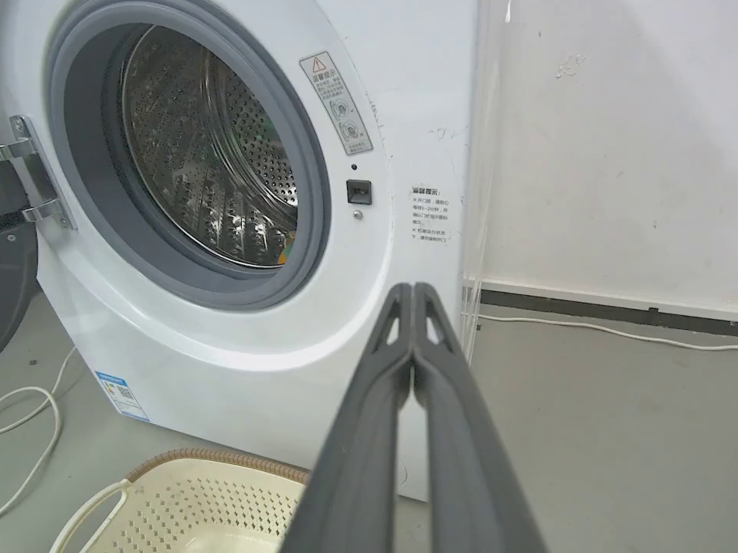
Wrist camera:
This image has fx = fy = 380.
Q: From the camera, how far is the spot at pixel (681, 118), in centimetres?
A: 62.8
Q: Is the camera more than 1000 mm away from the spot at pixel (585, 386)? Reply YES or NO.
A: NO
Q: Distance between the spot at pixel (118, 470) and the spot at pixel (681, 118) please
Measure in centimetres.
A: 118.0
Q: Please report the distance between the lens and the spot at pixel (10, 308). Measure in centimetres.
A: 49.3
